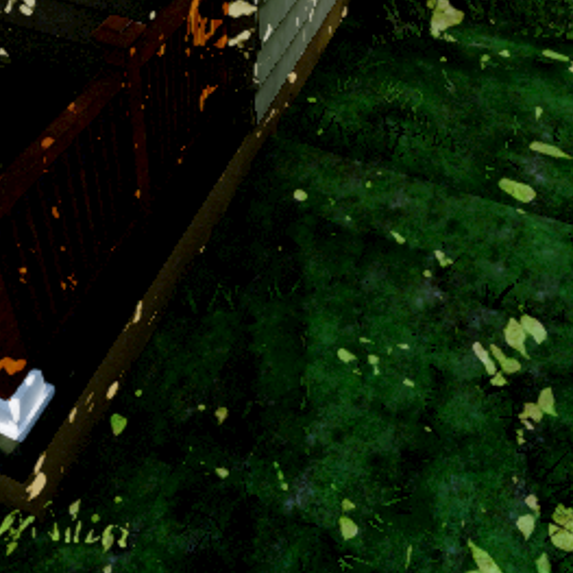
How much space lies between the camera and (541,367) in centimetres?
335

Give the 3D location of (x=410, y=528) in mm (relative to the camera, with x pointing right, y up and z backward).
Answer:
(473, -875, -2920)

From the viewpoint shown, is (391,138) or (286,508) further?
(391,138)

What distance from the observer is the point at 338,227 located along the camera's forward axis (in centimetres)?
375

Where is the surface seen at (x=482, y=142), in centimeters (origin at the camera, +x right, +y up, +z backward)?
(119, 89, -414)

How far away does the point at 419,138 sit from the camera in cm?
427

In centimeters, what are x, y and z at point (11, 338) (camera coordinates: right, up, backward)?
(-88, -14, -232)

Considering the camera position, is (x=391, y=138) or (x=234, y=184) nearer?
(x=234, y=184)

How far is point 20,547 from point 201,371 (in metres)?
0.92

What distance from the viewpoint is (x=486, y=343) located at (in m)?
3.41

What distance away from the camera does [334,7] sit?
463 cm

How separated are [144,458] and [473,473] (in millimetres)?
1327

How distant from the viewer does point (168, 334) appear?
332cm

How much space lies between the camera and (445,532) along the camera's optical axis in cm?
292

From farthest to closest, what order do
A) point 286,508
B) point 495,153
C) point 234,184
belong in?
point 495,153 → point 234,184 → point 286,508

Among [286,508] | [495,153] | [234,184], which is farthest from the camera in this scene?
[495,153]

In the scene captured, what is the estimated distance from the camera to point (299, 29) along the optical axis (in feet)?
12.7

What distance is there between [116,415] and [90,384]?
346 millimetres

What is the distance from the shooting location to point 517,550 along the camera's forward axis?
9.53ft

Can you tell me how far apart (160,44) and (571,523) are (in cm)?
246

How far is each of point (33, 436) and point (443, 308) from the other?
6.30 feet

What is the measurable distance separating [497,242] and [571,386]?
825mm
